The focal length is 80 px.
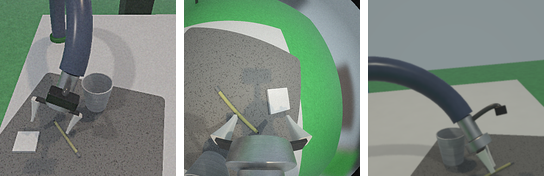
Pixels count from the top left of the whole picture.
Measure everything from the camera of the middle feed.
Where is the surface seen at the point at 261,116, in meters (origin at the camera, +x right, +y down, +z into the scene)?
(-0.022, 0.066, 0.169)

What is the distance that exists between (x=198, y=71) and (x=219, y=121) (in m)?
0.123

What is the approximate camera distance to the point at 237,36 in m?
0.172

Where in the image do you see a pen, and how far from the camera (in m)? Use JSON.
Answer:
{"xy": [235, 110], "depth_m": 0.137}

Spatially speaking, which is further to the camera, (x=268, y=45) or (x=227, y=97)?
(x=268, y=45)

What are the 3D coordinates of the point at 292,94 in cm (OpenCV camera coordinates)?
(6.0, 1.9, 22.3)

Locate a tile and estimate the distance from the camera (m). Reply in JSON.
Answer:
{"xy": [278, 100], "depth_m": 0.188}

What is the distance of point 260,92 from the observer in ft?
0.584

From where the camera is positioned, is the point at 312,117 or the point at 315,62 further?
the point at 315,62

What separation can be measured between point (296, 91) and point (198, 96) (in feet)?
0.855

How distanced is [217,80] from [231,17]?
1553 mm

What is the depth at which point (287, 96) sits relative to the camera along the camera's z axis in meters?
0.203

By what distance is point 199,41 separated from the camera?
0.115 metres

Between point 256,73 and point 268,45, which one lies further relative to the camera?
point 268,45

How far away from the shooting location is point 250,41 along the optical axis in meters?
0.188

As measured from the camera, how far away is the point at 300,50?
1437 mm

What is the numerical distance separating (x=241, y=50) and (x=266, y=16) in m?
1.864

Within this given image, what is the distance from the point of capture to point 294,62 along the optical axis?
0.255 m

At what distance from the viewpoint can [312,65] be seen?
154.6 cm
